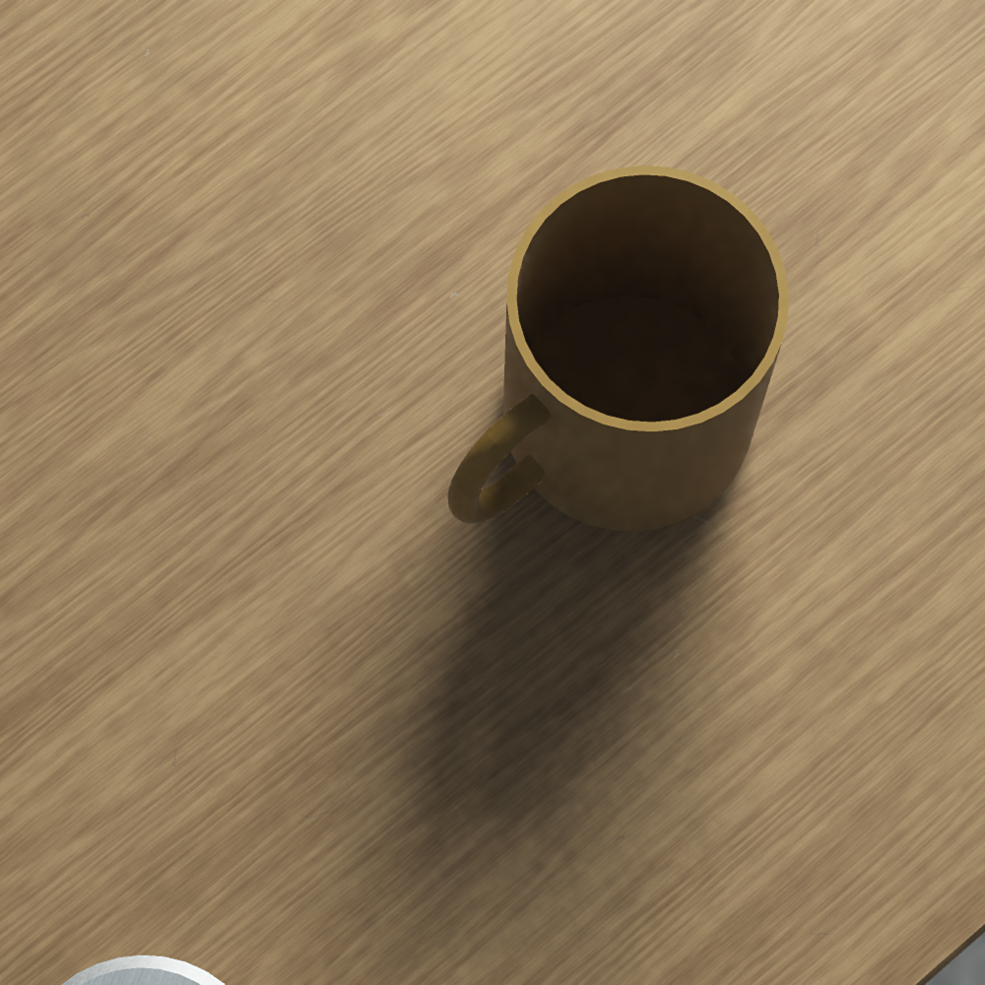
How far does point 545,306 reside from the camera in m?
0.975

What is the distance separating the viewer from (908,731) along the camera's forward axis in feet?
3.166

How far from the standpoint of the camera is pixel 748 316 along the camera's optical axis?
951mm

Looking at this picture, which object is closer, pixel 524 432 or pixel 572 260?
pixel 524 432

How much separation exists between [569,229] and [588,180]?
0.097 feet

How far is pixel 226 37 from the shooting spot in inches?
40.66

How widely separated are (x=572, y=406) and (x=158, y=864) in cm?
21.2

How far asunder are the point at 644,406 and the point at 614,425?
118 millimetres

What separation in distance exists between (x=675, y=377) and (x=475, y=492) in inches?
4.67

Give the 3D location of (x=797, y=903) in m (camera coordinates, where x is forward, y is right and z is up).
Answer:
(0.949, 0.099, -0.134)

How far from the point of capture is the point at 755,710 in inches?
38.05

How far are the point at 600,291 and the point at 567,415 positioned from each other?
0.391 feet

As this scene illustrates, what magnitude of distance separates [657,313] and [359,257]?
0.105 m

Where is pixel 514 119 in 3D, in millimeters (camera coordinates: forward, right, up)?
(1025, 8, 131)

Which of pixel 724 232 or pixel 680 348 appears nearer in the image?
pixel 724 232

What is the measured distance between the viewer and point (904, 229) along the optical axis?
1014mm

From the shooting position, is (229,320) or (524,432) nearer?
(524,432)

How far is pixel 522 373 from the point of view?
895mm

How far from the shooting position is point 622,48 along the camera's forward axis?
1.033 meters

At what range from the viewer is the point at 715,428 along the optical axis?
2.922ft

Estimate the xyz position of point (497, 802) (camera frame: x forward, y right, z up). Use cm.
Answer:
(95.7, 0.2, -10.2)
